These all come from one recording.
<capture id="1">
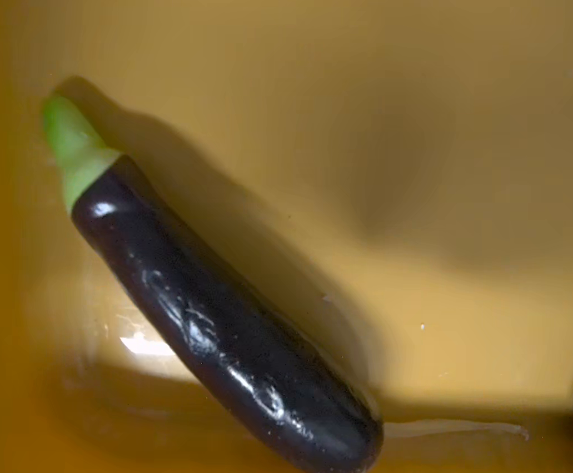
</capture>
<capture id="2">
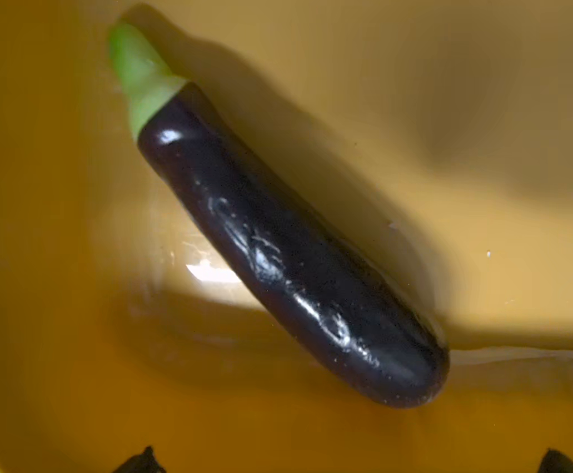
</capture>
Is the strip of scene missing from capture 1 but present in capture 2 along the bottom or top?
bottom
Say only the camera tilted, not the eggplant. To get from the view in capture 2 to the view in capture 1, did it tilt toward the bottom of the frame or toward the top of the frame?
toward the top of the frame
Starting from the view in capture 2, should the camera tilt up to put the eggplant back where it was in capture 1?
yes
